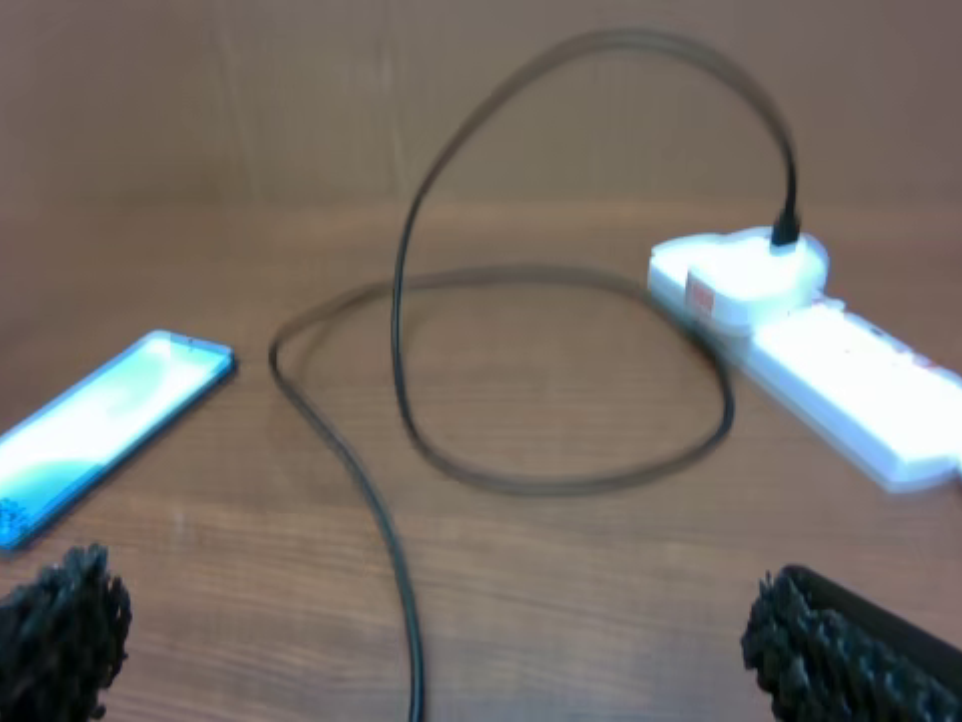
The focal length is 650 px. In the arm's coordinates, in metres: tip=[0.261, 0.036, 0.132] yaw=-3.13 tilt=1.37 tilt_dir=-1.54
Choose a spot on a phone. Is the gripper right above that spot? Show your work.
Phone: at (39, 468)
Where the gripper would land: below the picture
Offset right in the picture ≈ -0.221 m
Offset up in the picture ≈ 0.174 m
Picture right, in the arm's axes = (cos(yaw), sin(yaw)) = (cos(-3.13), sin(-3.13)) = (-1.000, -0.012)
Picture up, in the arm's axes = (-sin(yaw), cos(yaw)) = (0.012, -1.000)
Move = offset right * picture right + offset up * picture up = -0.221 * (-1.000, -0.012) + 0.174 * (0.012, -1.000) = (0.223, -0.171) m
Goal = tip + move = (0.261, 0.036) + (0.223, -0.171) = (0.484, -0.135) m
Length of the move = sqrt(0.223^2 + (-0.171)^2) = 0.281 m
Lined up (within 0.02 m)? 0.281 >= 0.02, so no
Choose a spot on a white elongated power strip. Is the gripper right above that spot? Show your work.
White elongated power strip: at (896, 412)
Where the gripper would land: below the picture
Offset right in the picture ≈ 0.190 m
Offset up in the picture ≈ 0.166 m
Picture right, in the arm's axes = (cos(yaw), sin(yaw)) = (cos(-3.13), sin(-3.13)) = (-1.000, -0.012)
Picture up, in the arm's axes = (-sin(yaw), cos(yaw)) = (0.012, -1.000)
Move = offset right * picture right + offset up * picture up = 0.190 * (-1.000, -0.012) + 0.166 * (0.012, -1.000) = (-0.188, -0.168) m
Goal = tip + move = (0.261, 0.036) + (-0.188, -0.168) = (0.073, -0.132) m
Length of the move = sqrt((-0.188)^2 + (-0.168)^2) = 0.252 m
Lined up (within 0.02 m)? 0.252 >= 0.02, so no
